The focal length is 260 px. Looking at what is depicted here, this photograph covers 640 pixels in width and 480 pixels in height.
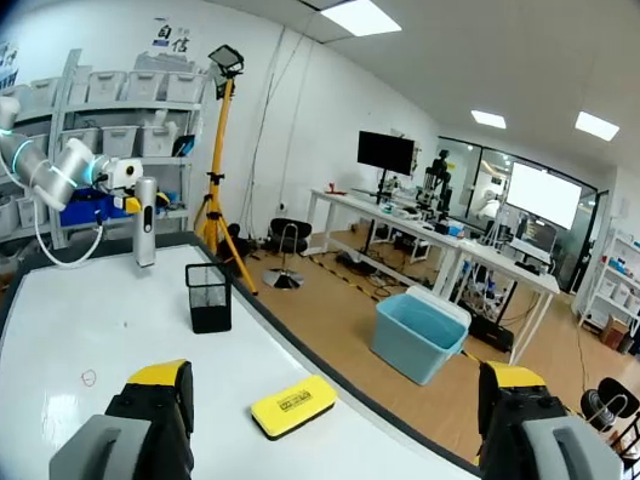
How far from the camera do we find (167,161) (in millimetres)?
1556

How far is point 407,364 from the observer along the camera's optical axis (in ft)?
4.231

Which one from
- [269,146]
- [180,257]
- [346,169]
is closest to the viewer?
[180,257]

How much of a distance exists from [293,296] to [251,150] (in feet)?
5.372

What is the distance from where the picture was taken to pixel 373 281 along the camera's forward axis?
2.492 metres

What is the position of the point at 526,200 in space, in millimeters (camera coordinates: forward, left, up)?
(1474, -1573, 334)

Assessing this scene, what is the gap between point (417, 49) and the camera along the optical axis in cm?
224.9

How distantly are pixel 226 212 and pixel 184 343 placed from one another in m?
2.455

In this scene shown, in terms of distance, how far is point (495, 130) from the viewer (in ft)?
12.909

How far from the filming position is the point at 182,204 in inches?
76.18

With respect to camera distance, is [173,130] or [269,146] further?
[269,146]

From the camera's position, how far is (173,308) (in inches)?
16.73

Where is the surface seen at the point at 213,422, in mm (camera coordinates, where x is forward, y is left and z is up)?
(233, 134, -218)

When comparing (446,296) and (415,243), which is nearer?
(446,296)

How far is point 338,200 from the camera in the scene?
90.81 inches

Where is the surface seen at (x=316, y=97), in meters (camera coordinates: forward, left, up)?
(2.898, 0.063, 1.815)

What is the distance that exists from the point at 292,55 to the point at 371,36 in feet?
3.119

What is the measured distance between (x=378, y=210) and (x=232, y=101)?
1843 mm

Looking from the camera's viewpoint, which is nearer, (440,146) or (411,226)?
(411,226)

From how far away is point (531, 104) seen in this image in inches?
88.79

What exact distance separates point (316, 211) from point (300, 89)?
5.479 ft

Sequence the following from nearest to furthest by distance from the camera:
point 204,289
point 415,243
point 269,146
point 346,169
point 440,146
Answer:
point 204,289 → point 269,146 → point 415,243 → point 346,169 → point 440,146

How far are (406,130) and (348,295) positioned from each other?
11.970ft
